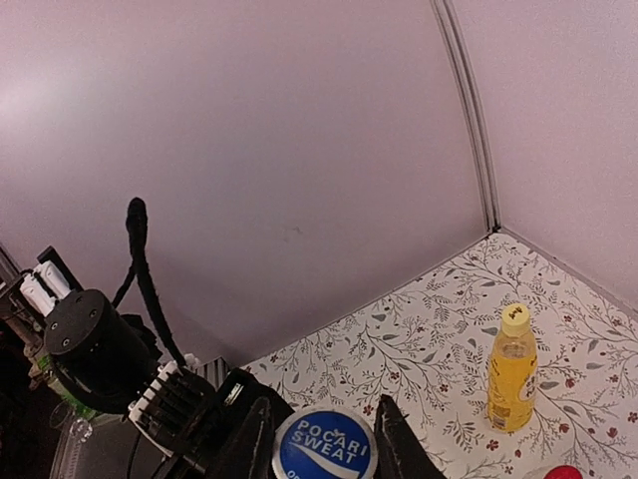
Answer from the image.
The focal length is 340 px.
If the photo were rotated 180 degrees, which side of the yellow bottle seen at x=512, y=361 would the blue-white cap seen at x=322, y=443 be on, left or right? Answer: right
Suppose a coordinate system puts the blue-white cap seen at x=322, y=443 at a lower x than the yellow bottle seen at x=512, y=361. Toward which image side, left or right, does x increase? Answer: right
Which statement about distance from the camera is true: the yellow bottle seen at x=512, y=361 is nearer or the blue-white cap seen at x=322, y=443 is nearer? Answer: the blue-white cap is nearer
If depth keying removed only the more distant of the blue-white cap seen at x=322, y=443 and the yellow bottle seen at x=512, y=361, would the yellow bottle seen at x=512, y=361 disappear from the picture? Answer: yes
